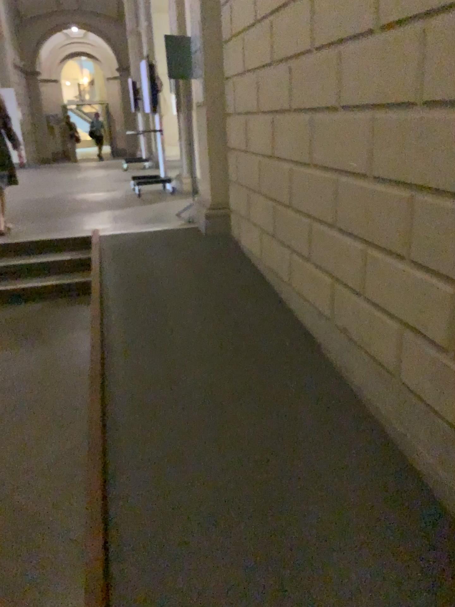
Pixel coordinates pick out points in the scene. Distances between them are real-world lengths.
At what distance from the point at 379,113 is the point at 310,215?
92cm

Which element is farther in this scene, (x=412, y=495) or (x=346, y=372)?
(x=346, y=372)

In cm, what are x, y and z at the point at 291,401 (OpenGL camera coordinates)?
(32, -51, -250)

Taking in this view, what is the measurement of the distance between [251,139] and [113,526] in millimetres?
2948

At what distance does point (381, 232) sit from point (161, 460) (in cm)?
134

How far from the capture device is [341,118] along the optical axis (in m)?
2.39

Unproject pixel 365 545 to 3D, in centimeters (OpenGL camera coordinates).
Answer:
(47, -85, -175)

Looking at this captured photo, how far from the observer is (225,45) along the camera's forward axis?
172 inches

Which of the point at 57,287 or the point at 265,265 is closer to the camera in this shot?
the point at 265,265

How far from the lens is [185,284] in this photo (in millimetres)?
3848

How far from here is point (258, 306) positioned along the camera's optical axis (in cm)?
349

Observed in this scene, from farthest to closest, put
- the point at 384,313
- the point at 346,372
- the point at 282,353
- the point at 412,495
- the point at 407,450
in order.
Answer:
1. the point at 282,353
2. the point at 346,372
3. the point at 384,313
4. the point at 407,450
5. the point at 412,495

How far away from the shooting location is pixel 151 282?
391 centimetres

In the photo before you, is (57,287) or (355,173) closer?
(355,173)

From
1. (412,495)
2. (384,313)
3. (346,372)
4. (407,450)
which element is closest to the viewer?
(412,495)

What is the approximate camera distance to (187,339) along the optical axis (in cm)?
309

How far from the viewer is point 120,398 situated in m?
2.56

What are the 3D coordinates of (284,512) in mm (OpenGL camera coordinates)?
(214, -794, -1885)

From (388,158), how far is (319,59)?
2.74ft

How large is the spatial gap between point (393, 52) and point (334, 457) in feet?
5.26

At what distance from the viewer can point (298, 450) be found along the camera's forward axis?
2176 millimetres

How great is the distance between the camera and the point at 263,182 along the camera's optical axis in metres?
3.74

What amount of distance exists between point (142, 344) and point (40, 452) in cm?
88
